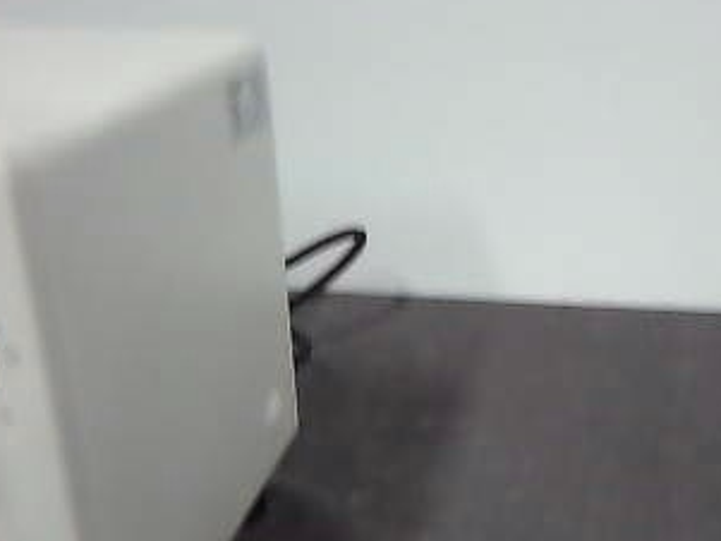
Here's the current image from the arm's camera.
Q1. Does point column 530, row 305 sit beyond the 2000 mm mark from the camera? (Y/N)
A1. N

Q2. Does point column 140, row 475 sit beyond the 800 mm mark from the camera? (Y/N)
A2. N

Q3. Does point column 626, row 27 sit beyond the 1200 mm mark from the camera? (Y/N)
A3. N

Q4. Does point column 305, row 448 sit beyond the 230 mm mark from the camera? (Y/N)
A4. Y

Q5. Does point column 590, row 470 sit beyond the 800 mm mark from the camera? (Y/N)
A5. N

Q6. Does point column 509, row 128 sit beyond the 400 mm mark from the camera? (Y/N)
A6. Y

